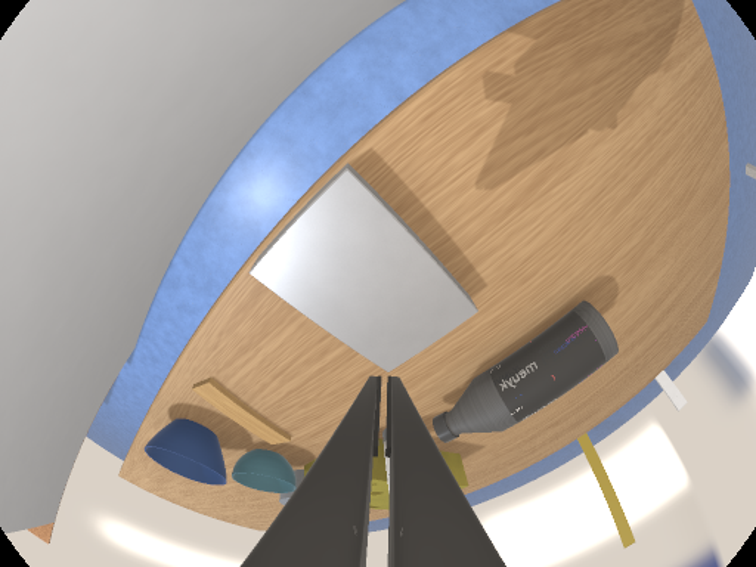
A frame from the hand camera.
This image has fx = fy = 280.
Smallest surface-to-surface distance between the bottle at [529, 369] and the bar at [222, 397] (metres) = 0.171
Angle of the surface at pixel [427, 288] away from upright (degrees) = 90
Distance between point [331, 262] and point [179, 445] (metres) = 0.290
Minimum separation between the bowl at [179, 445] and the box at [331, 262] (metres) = 0.243
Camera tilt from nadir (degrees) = 33
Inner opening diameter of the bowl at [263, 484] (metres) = 0.088
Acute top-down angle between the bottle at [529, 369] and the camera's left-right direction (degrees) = 41
